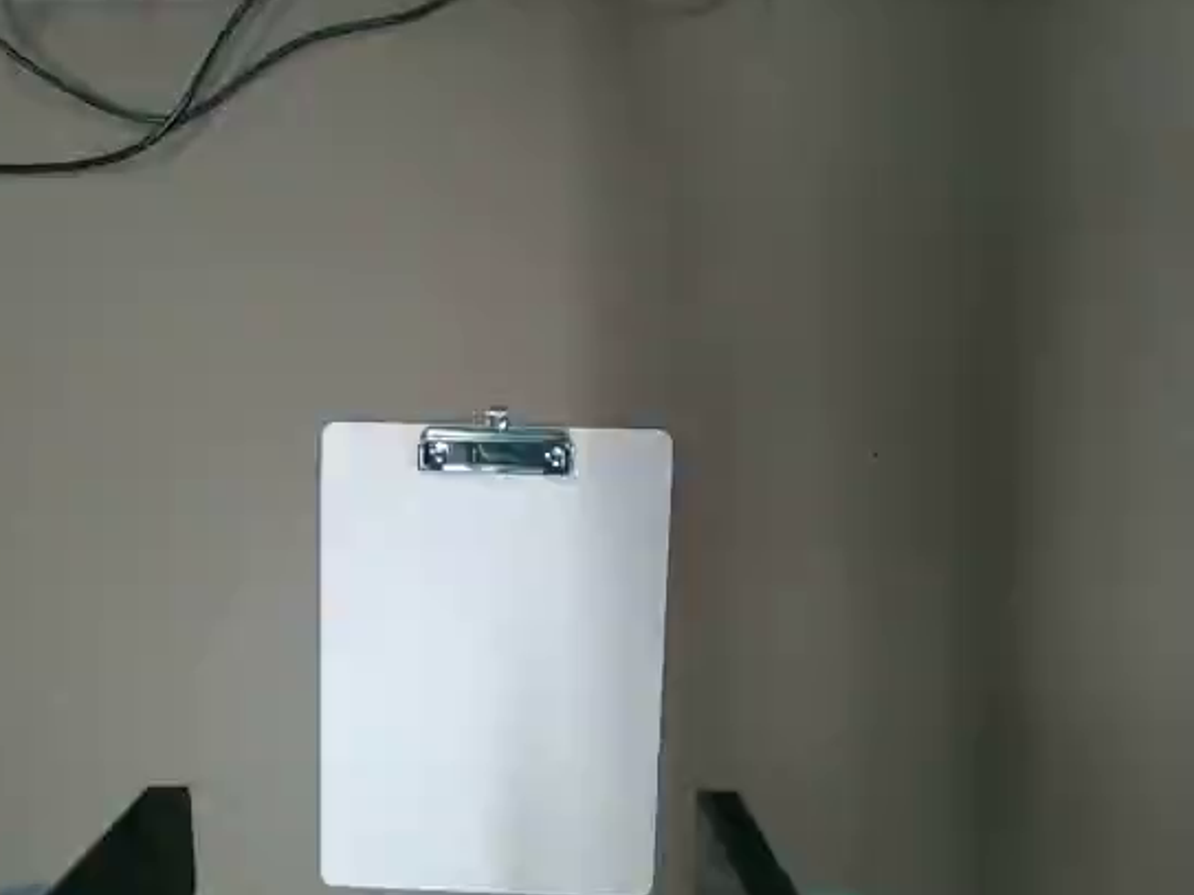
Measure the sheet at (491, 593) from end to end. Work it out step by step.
Actual size ≈ 31.3 cm
Edge pixels: (482, 894), (497, 424)
Size in the image = √((497 - 482)² + (894 - 424)²) = 470 px
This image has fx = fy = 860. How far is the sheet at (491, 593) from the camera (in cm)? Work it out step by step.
Depth = focal length · actual size / size in the image = 860 · 31.3 / 470 = 57.3 cm
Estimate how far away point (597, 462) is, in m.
0.544
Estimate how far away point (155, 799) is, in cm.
13.2
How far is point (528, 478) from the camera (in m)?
0.547
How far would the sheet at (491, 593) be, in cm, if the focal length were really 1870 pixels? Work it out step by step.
Depth = focal length · actual size / size in the image = 1870 · 31.3 / 470 = 124.5 cm
